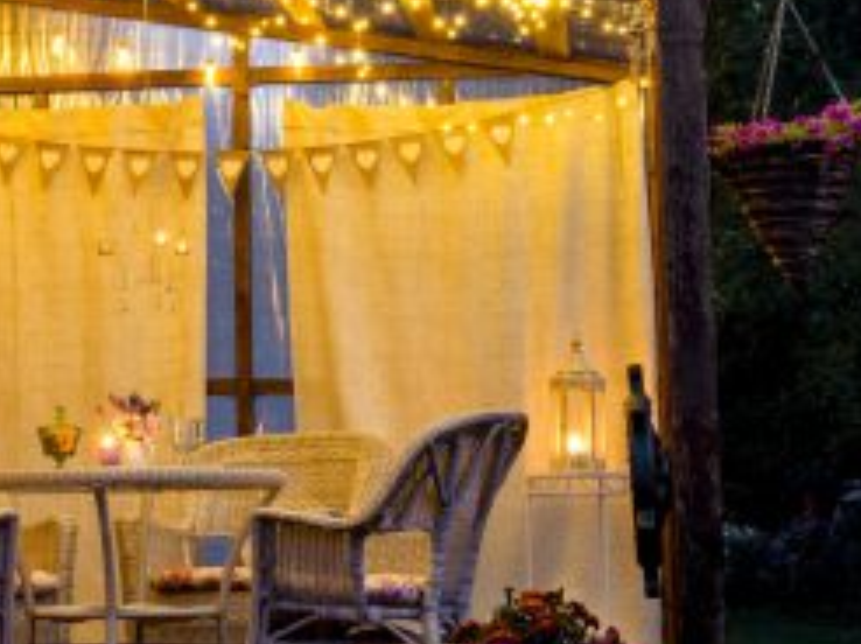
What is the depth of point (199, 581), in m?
8.88
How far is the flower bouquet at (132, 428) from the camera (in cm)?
894.5
